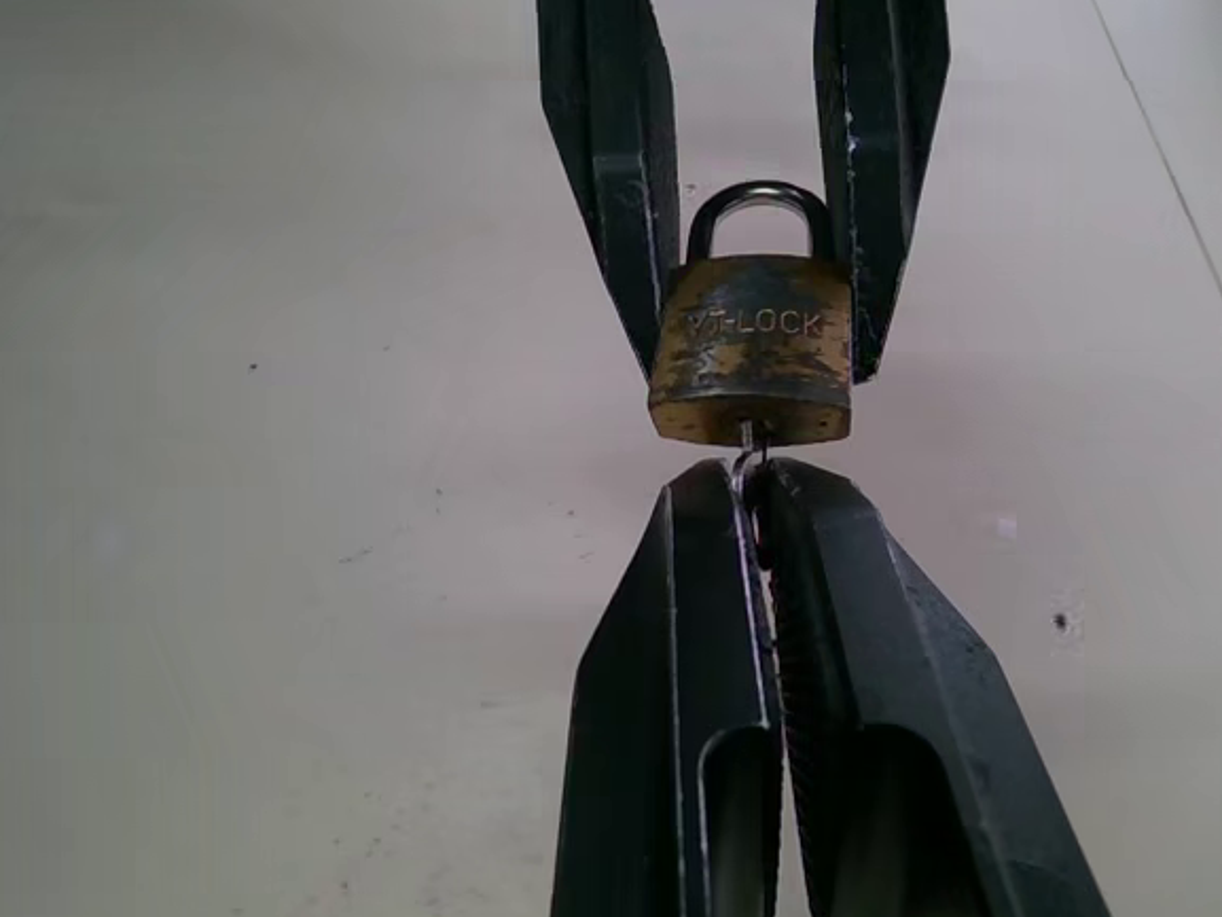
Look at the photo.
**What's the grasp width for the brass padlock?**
Something like 22 mm.

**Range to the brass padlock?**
96 mm, roughly.

